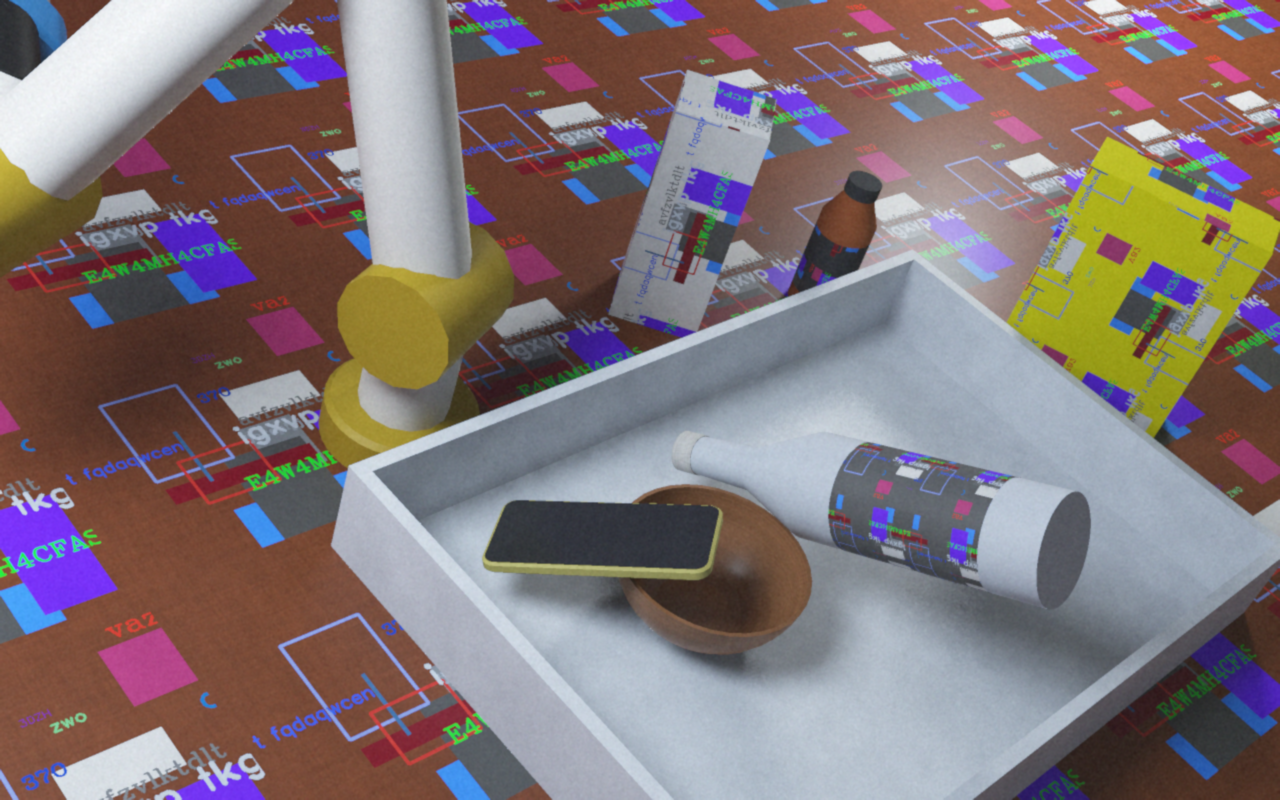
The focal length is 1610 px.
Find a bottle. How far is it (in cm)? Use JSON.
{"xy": [910, 510], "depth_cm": 103.2}
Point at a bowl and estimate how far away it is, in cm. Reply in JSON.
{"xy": [737, 585], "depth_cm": 113.4}
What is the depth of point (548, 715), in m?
0.95
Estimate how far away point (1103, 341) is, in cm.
139.4
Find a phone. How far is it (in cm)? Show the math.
Location: (604, 539)
Opposite edges: (491, 535), (717, 543)
Size in pixels = √((717 - 491)² + (543 - 535)²) = 226 px
Real size ≈ 15.0 cm
Distance from the camera = focal length × real size / size in pixels = 1610 × 15.0 / 226 = 106.9 cm
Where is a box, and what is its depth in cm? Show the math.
Location: (1142, 280)
Opposite edges: (1053, 236), (1221, 331)
Size in pixels = √((1221 - 1053)² + (331 - 236)²) = 193 px
Real size ≈ 15.8 cm
Distance from the camera = focal length × real size / size in pixels = 1610 × 15.8 / 193 = 131.8 cm
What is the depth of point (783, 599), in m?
1.11
